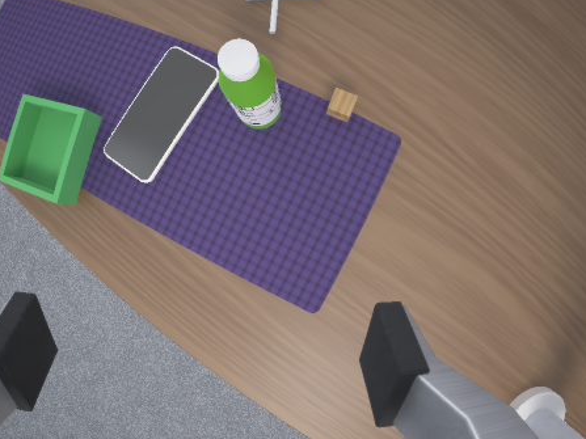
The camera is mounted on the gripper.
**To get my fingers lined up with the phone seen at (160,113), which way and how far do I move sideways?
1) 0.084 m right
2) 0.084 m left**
2)

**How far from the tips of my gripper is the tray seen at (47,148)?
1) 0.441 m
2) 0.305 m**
1)

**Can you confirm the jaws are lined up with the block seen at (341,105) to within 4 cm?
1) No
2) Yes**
1)

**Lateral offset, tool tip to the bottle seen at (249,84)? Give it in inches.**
0.5 in right

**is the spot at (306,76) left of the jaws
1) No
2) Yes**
1)

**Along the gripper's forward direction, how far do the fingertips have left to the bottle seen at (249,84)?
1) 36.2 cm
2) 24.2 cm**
2)

